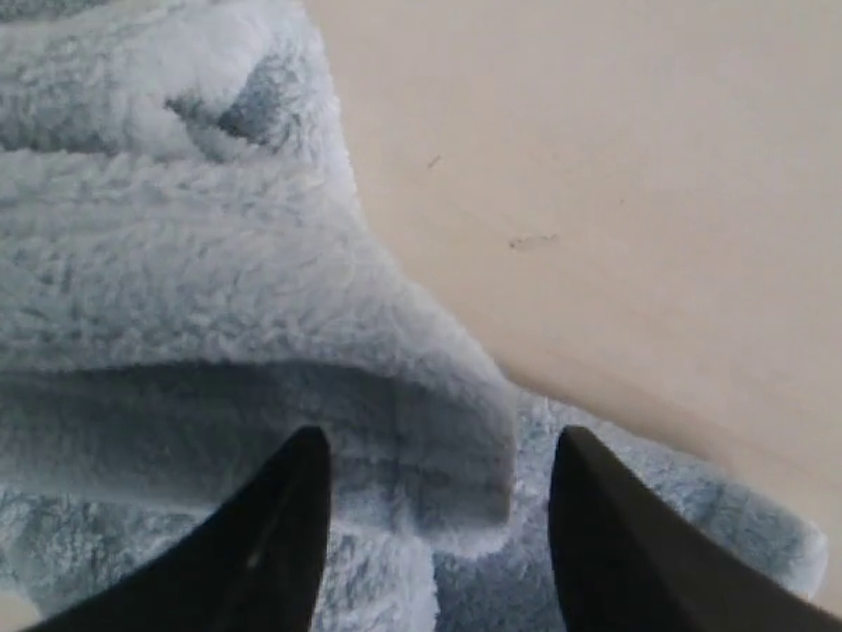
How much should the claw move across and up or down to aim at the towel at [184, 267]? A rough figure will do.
Shift it 4 cm to the left and 4 cm up.
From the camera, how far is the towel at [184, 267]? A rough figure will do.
I'd say 10 cm.
